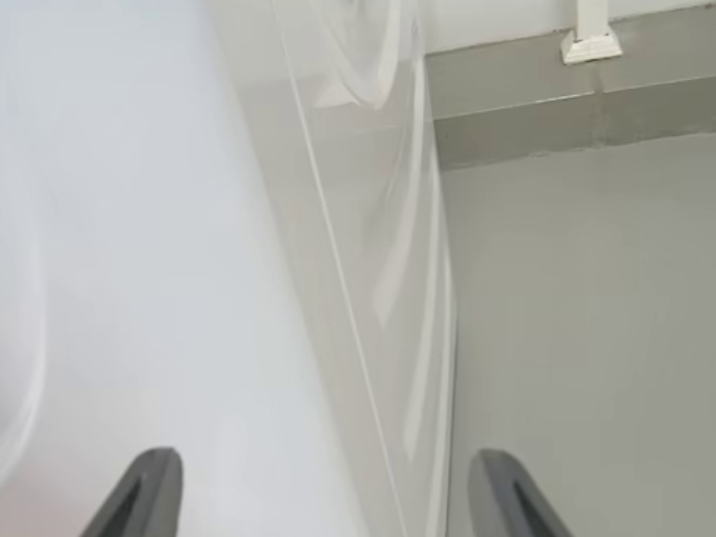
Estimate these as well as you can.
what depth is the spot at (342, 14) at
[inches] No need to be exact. Approx. 13 inches.
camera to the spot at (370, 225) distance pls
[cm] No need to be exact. Approx. 35 centimetres.
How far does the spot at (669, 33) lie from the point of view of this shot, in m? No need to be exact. Approx. 1.16 metres.
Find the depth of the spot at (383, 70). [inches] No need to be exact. Approx. 17 inches.
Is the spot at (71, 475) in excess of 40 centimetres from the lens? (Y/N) N.
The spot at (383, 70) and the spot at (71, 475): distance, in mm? Approx. 270 millimetres.
